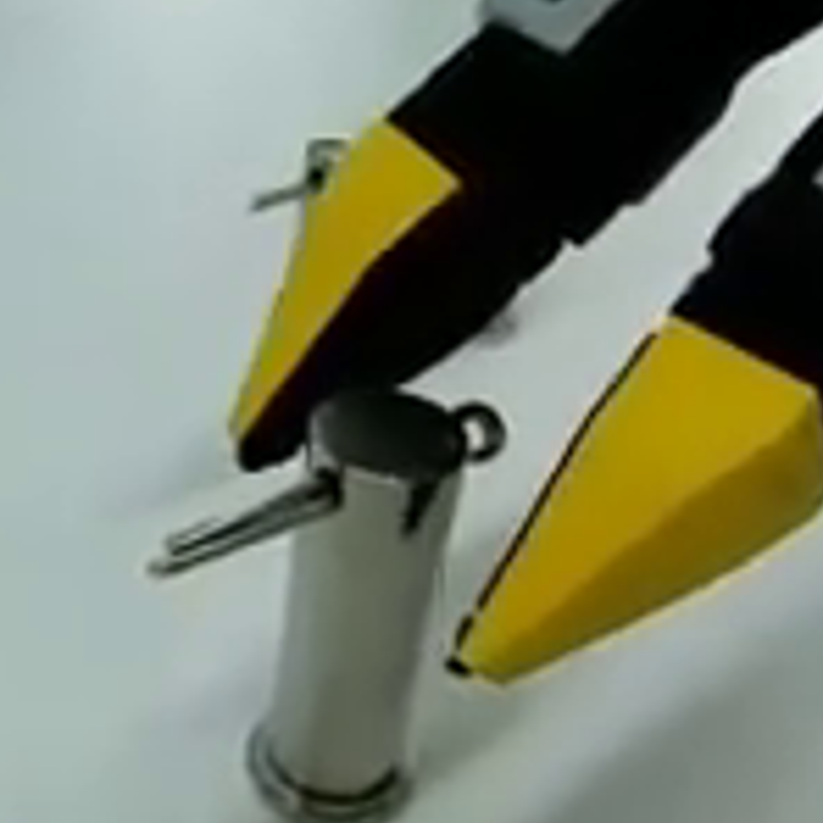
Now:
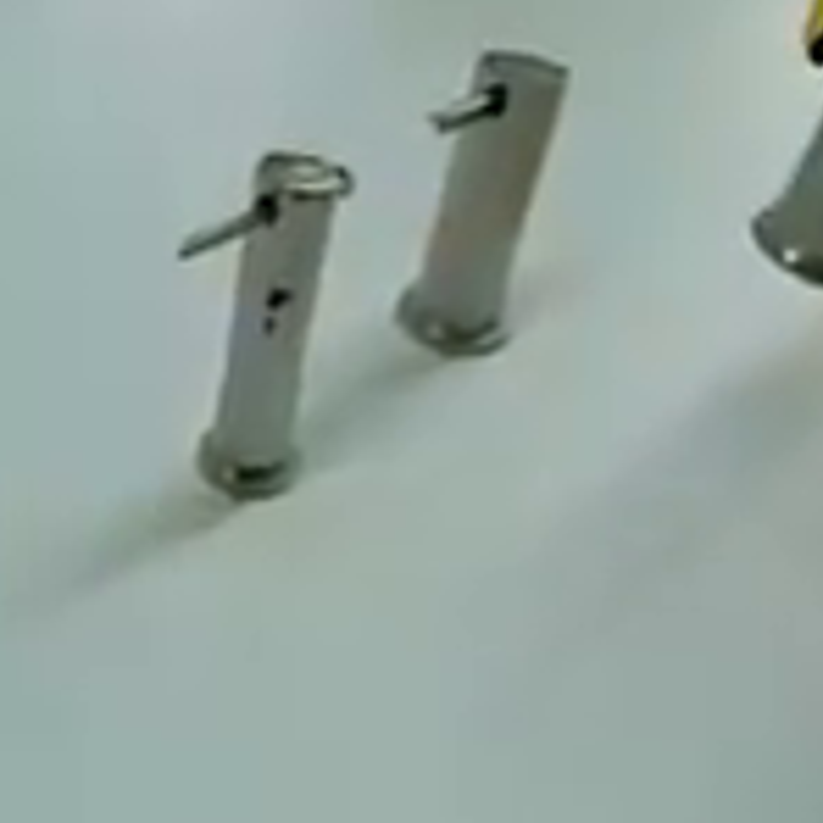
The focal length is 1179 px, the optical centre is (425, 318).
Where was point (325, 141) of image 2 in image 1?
hidden
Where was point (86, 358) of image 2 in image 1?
[157, 342]
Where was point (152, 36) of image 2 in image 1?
[196, 102]
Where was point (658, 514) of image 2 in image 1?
hidden
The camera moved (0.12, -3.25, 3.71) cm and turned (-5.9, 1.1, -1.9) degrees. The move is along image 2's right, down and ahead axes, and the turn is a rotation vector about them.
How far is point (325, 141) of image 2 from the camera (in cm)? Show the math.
In image 1: hidden, so can't triangulate
Depth by eye ~ 33.5 cm
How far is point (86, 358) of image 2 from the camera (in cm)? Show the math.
In image 1: (157, 342)
Lens distortion: too large to triangulate
Depth by eye ~ 23.1 cm
